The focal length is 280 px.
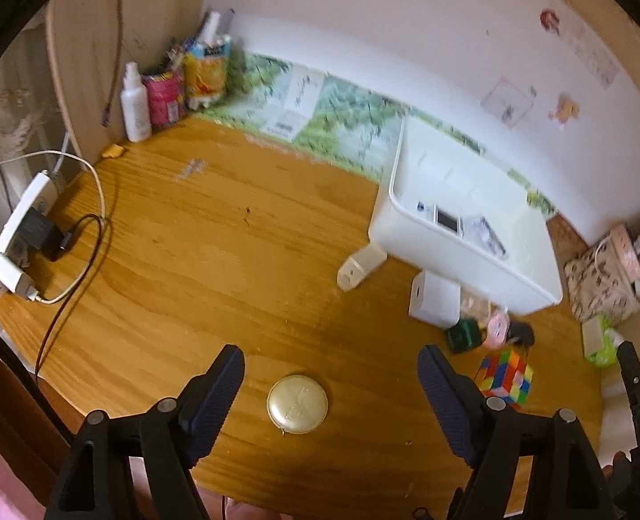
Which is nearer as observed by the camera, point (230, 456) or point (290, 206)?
point (230, 456)

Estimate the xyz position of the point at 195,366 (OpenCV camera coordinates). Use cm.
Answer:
(-11.8, 9.8, 22.6)

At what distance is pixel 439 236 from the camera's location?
0.928ft

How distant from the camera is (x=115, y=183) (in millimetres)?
302

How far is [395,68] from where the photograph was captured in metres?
0.351

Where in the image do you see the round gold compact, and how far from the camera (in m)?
(297, 403), 0.216 m

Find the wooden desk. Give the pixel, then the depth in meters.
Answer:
[194, 254], 0.283 meters

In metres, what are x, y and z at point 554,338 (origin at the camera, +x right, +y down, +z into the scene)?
(0.458, 0.144, 0.372)

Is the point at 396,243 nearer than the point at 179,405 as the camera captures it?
No

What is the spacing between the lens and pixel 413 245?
0.314 metres

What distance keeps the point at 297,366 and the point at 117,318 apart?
0.643ft

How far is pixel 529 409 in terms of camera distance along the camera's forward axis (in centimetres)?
28.2

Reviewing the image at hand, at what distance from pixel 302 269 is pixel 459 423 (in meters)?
0.252

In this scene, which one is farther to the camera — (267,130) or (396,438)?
(267,130)

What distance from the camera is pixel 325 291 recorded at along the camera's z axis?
30.0 cm

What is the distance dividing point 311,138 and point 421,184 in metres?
0.207

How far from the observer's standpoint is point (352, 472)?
207 mm

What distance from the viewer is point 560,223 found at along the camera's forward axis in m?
0.432

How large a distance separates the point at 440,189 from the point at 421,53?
25.0cm
